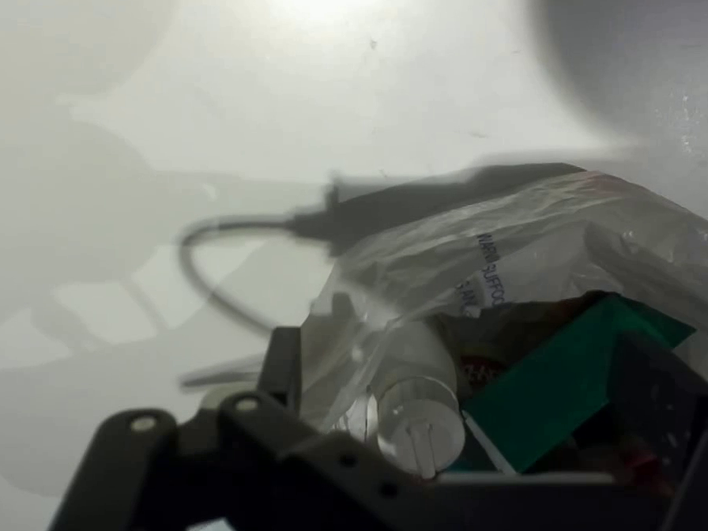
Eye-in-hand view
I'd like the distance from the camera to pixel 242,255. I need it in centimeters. 31.4
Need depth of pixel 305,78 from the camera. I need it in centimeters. 28.4
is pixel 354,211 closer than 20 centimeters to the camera No
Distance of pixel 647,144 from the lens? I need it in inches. 11.3
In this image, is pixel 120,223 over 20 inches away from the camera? No
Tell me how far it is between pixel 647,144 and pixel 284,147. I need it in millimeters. 180
